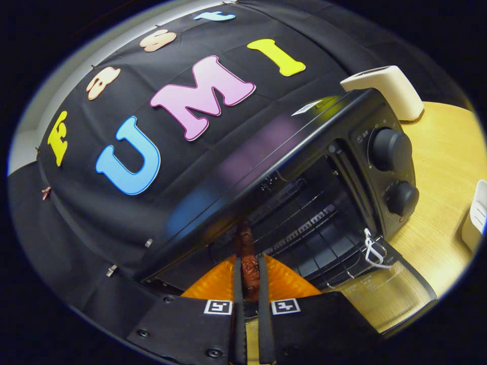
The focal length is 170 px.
**Question:** What's the depth of the spot at pixel (380, 177) in this frame in m? Just the number.
**Answer:** 0.089

**Question:** Please compute the straight-line distance between the spot at pixel (380, 177) and the spot at pixel (248, 276). I need it in m. Just the number.
**Answer:** 0.126

**Question:** Estimate the distance from the camera to the spot at pixel (294, 93). I need it in m. Just the number.
**Answer:** 0.571

**Question:** Which is closer to the camera if you compare the spot at pixel (230, 295) and the spot at pixel (248, 276)?
**Answer:** spot at pixel (230, 295)

**Question:** How far away does the spot at pixel (378, 189) sit from the point where this was shot in m? Just the number.
**Answer:** 0.094

**Question:** Range to the spot at pixel (168, 155) in m? Just the number.
**Answer:** 0.601

